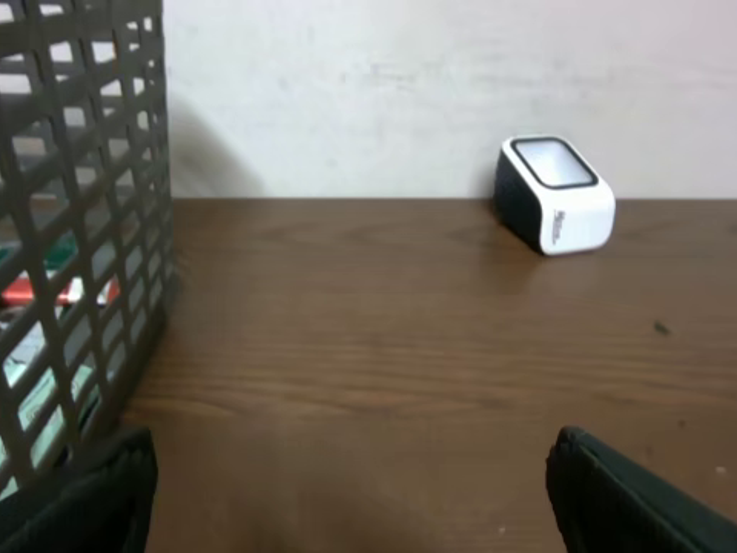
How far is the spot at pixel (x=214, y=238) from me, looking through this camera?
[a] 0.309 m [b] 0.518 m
b
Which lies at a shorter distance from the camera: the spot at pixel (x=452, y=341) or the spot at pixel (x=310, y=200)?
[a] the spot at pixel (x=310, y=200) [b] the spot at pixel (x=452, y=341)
b
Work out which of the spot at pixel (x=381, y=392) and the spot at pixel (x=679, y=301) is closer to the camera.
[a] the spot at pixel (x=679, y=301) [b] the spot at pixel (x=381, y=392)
b
